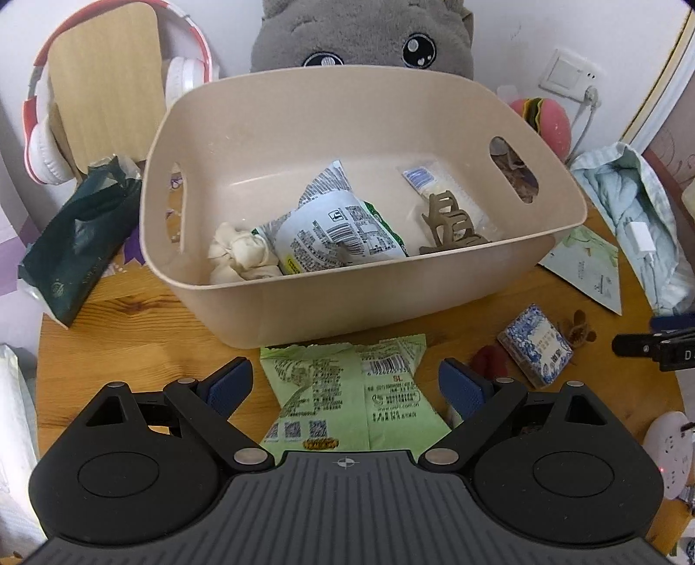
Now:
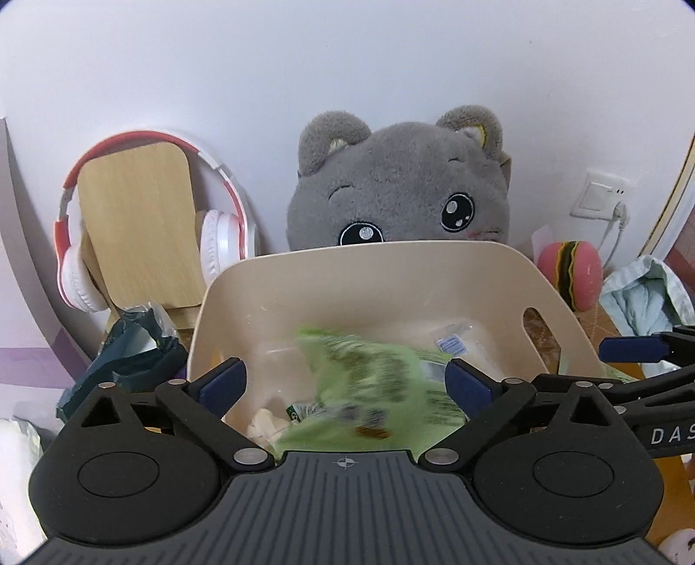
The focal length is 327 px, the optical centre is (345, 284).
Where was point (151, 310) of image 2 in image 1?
[115, 157]
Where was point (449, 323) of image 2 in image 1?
[416, 158]
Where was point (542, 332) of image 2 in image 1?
[510, 163]
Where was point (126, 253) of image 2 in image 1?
[92, 113]
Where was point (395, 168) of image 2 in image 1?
[356, 7]
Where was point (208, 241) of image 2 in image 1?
[174, 80]
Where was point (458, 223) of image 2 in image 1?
[420, 61]
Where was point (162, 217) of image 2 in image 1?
[129, 70]
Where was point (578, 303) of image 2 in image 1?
hidden
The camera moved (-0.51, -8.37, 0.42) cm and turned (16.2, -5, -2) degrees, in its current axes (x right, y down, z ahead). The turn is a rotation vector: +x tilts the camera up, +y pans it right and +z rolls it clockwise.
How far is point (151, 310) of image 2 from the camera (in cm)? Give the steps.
Same point in image 1: (115, 157)
Lens distortion: too large to triangulate
Depth by eye ≈ 29.3 cm
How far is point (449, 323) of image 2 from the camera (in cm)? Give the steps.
Same point in image 1: (416, 158)
Lens distortion: too large to triangulate
Depth by eye ≈ 36.3 cm
